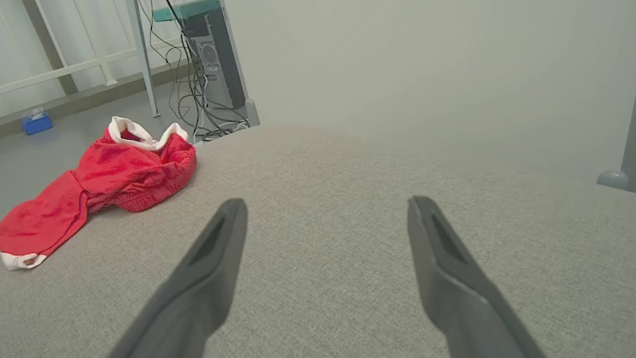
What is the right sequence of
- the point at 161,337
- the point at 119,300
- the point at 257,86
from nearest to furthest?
1. the point at 161,337
2. the point at 119,300
3. the point at 257,86

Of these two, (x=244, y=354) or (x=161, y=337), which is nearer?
(x=161, y=337)

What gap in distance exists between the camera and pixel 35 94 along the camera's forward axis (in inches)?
84.46

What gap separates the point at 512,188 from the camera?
0.37m

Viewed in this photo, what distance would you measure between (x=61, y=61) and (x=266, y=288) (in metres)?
2.38

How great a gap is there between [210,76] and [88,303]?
1.35 metres

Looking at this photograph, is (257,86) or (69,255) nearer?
(69,255)

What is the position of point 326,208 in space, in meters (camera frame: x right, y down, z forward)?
(0.007, 0.027, 0.366)

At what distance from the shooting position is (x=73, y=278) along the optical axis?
350mm

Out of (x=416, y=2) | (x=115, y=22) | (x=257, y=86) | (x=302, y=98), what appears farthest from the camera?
(x=115, y=22)

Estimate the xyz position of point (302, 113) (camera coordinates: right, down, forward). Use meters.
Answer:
(-0.043, -0.175, 1.060)

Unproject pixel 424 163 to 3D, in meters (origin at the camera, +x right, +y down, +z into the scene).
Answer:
(0.116, -0.017, 0.439)

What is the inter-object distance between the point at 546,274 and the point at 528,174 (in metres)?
0.16

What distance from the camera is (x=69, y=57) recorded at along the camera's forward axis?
2.12 m

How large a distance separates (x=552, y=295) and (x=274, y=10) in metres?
0.90

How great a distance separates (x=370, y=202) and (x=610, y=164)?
0.44m

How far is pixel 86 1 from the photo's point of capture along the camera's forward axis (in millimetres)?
2040

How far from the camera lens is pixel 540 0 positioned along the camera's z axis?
53.9 cm

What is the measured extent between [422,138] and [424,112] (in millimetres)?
57

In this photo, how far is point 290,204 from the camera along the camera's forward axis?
0.39 meters

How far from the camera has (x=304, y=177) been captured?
1.426ft

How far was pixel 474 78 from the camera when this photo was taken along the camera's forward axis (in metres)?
0.67

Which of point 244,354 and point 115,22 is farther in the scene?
point 115,22
